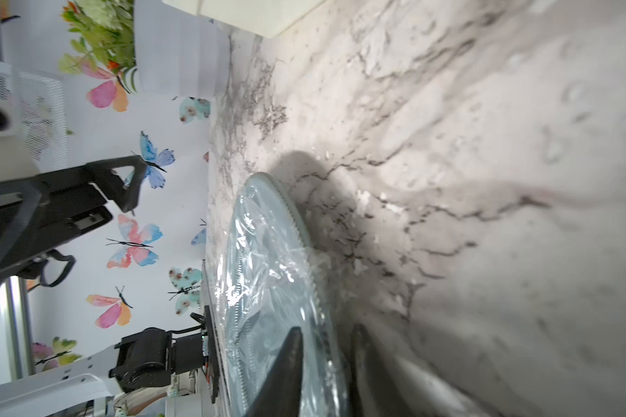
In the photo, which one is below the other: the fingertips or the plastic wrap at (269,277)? the fingertips
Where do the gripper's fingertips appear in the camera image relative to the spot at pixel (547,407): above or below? above
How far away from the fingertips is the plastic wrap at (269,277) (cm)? 6.0
